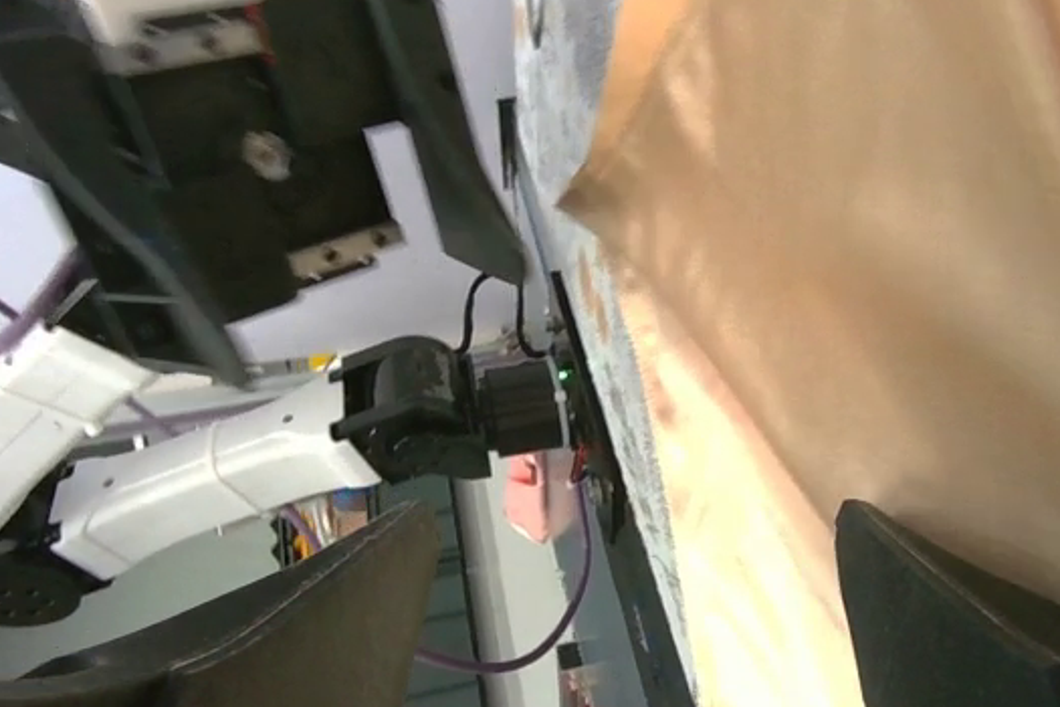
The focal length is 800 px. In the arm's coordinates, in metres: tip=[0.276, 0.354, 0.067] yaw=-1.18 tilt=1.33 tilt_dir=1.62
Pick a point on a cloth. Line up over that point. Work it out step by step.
Cloth: pixel (929, 275)
Going straight down, the gripper lands at: (871, 478)
Error right in the image ≈ 0.008 m
Error up in the image ≈ 0.045 m
Image right, in the arm's axes = (cos(yaw), sin(yaw)) = (cos(-1.18), sin(-1.18)) = (0.381, -0.925)
Image up, in the arm's axes = (-sin(yaw), cos(yaw)) = (0.925, 0.381)
Move = error right × image right + error up × image up = 0.008 × (0.381, -0.925) + 0.045 × (0.925, 0.381) = (0.045, 0.010) m
New position = tip + move = (0.276, 0.354) + (0.045, 0.010) = (0.321, 0.364) m
Length of the move = √(0.045² + 0.010²) = 0.046 m
Lined up before the move (within 0.02 m)? 0.046 ≥ 0.02, so no
